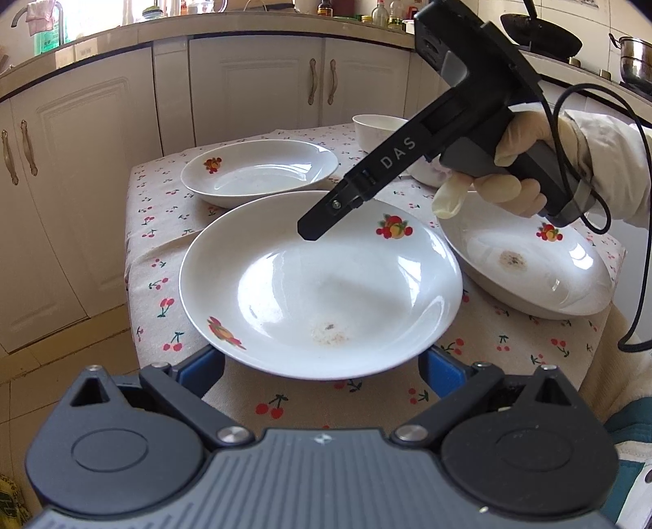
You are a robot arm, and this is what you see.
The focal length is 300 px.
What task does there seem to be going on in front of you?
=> Handling or sorting white dishes
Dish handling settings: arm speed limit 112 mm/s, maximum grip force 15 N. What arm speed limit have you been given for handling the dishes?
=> The arm speed limit is 112 mm/s.
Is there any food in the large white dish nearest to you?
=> No
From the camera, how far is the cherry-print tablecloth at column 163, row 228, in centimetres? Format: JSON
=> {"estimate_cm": 27.1}
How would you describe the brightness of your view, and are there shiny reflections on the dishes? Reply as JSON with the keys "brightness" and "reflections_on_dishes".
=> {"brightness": "bright", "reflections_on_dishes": true}
